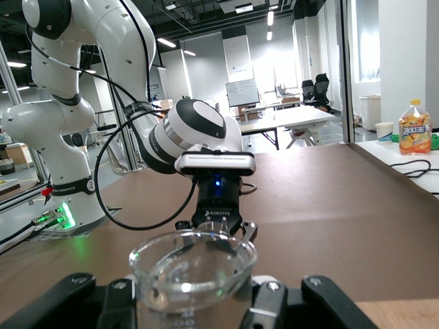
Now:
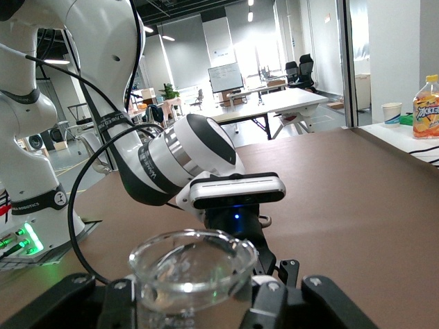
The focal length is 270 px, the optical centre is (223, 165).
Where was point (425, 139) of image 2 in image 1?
[409, 155]
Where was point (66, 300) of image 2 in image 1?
on the gripper
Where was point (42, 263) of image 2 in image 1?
[74, 236]
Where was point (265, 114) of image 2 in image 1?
[275, 128]
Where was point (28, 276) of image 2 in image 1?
[63, 244]
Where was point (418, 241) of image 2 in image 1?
[373, 229]
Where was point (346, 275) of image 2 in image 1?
[311, 250]
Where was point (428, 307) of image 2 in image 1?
[364, 270]
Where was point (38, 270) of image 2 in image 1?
[70, 241]
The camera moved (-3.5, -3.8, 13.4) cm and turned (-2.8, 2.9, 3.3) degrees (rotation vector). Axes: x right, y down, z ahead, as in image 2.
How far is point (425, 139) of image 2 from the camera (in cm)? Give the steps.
Match in image 1: (409, 155)
Lens distortion: small
With the camera's turn undone = (409, 155) rotated by (2.8, -2.9, -3.3) degrees = (389, 132)
Parallax in x = 389 − 425 = -36 px
Pixels from centre = 389 − 223 = 166 px
Depth = (focal length × move right − pixels from centre × move ahead) ÷ parallax = (270 × (-3.5) − 166 × 13.4) ÷ (-36) = (-945 − 2224.4) ÷ (-36) = -3169.4 ÷ (-36) = 88.0 cm
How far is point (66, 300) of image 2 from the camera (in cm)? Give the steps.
Match in image 1: it moves with the camera, so can't triangulate
Depth by eye ≈ 9.4 cm
